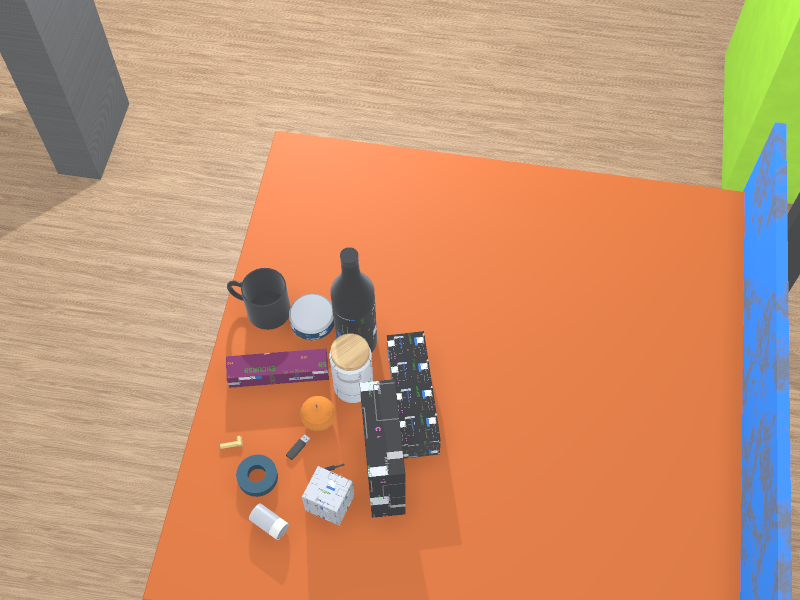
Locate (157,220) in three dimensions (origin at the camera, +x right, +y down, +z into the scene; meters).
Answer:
(-0.738, -0.242, 3.251)

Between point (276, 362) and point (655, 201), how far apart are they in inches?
32.58

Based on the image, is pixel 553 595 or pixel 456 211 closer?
pixel 553 595

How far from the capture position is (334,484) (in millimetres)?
1780

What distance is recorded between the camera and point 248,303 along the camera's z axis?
1.937 meters

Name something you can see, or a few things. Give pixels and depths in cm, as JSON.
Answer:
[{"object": "USB stick", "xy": [297, 447], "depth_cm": 188.1}, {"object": "battery", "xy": [268, 521], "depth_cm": 179.0}]

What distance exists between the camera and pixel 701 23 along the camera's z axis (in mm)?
3634

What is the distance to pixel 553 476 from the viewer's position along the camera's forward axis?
186.0cm

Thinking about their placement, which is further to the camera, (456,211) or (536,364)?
(456,211)

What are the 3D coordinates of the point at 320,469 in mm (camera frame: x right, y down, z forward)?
(-133, 284, 1793)

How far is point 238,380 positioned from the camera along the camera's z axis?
192.3 centimetres

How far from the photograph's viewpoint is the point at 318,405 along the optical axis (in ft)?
6.123

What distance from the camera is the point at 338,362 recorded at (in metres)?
1.810

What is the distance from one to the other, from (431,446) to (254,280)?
18.09 inches

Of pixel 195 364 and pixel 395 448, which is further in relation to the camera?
pixel 195 364

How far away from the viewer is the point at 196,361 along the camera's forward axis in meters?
3.014

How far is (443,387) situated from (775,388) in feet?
1.876

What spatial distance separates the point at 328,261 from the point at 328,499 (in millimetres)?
512
